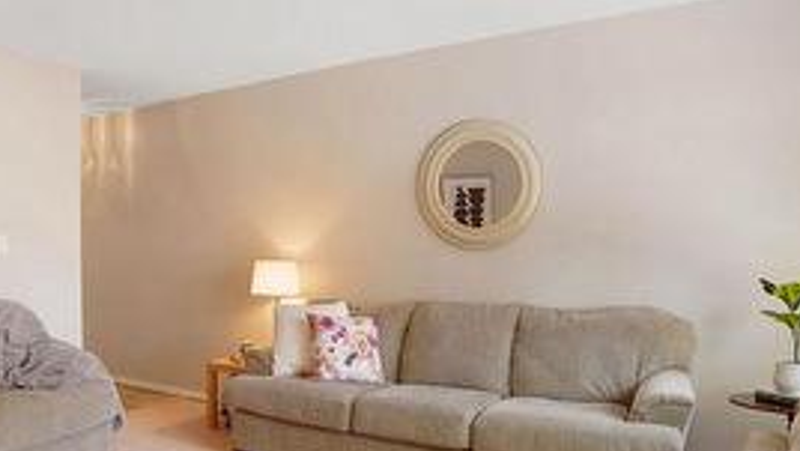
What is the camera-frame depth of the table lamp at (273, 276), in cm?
431.2
